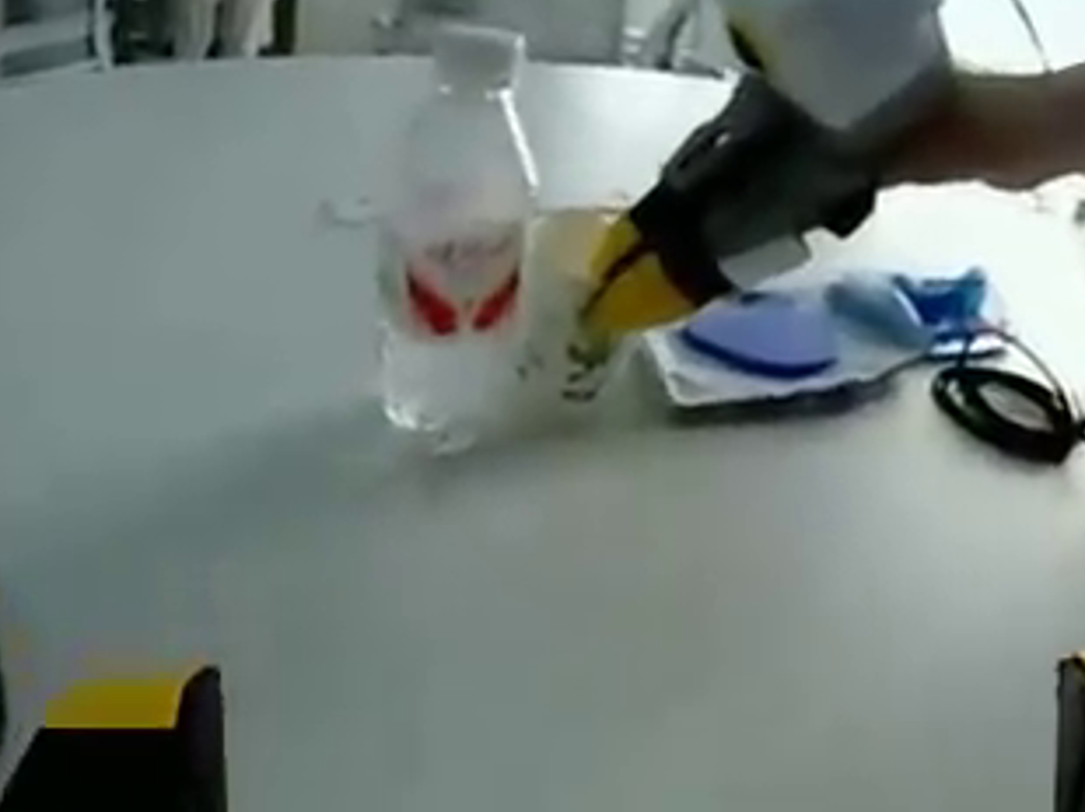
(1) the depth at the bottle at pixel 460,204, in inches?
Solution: 10.2 inches.
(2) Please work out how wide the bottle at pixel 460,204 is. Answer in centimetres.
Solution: 5.3 centimetres.
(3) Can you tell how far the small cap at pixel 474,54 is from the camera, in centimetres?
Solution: 24.0 centimetres.
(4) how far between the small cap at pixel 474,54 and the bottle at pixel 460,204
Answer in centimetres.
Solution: 5.4 centimetres.
